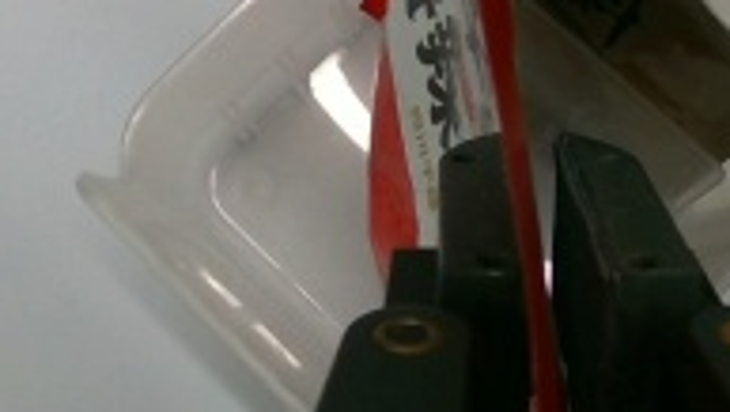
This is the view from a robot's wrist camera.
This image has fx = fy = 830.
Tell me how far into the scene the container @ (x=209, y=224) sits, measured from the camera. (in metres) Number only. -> 0.277
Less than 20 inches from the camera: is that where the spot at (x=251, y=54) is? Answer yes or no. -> yes
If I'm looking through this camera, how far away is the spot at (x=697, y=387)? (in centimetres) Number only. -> 6.5
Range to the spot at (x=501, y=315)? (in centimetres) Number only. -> 7.7
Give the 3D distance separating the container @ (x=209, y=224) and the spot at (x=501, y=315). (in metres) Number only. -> 0.210
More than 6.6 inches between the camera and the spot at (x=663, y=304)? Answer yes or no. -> no
